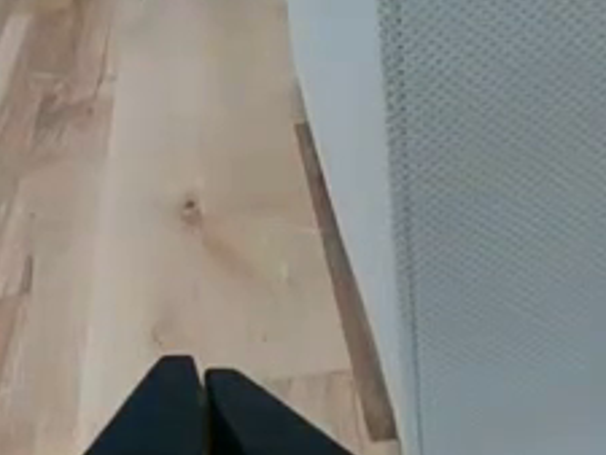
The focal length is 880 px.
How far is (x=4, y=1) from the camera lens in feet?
2.09

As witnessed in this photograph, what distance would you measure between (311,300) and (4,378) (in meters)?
0.11

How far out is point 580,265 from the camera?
0.592ft

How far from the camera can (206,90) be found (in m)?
0.47

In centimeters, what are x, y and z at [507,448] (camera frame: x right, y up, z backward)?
(4.4, -5.0, -20.7)

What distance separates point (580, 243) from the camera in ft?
0.58

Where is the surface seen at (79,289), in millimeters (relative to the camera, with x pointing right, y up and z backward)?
(-89, -24, -335)

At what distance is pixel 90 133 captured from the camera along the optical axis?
17.49 inches

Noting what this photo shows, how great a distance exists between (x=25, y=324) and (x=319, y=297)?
111mm

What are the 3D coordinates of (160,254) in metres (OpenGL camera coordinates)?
(-0.059, -0.011, -0.351)

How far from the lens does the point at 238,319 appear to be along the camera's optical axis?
0.31 metres

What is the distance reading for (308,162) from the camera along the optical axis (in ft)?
1.29

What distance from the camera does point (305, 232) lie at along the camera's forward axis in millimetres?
353

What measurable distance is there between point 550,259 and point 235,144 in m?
0.25

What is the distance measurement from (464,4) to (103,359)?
0.20 m

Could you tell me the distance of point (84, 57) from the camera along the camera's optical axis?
52.6 centimetres

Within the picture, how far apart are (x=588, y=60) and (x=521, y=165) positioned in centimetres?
2.1
